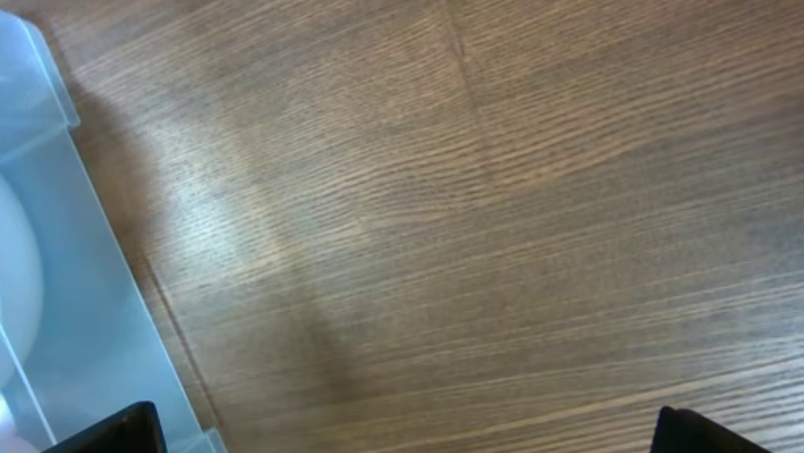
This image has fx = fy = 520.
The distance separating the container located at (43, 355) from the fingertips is 23 cm.
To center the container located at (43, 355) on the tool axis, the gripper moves 18 cm to the left and 8 cm down.
